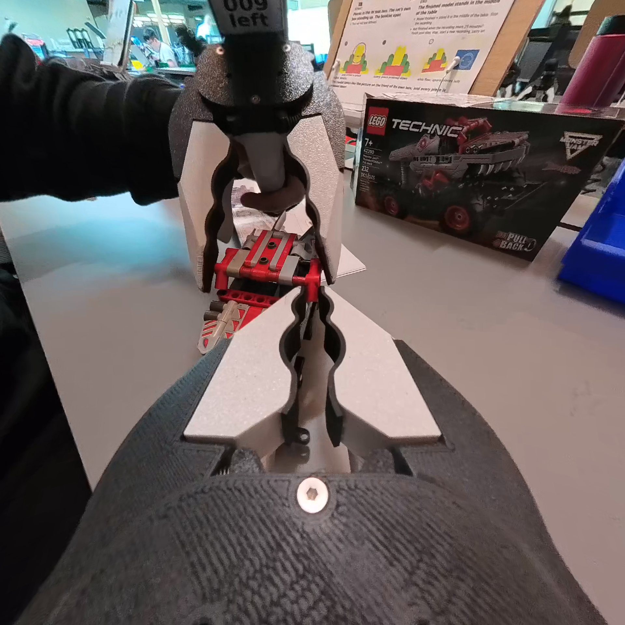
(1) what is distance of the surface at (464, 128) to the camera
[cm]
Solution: 29.6 cm
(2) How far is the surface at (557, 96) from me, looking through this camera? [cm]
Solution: 128.6 cm
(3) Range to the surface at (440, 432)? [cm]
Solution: 6.5 cm
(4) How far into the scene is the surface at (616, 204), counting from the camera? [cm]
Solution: 40.8 cm
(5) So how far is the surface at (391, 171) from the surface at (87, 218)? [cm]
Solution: 46.3 cm
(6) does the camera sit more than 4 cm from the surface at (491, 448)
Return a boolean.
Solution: true
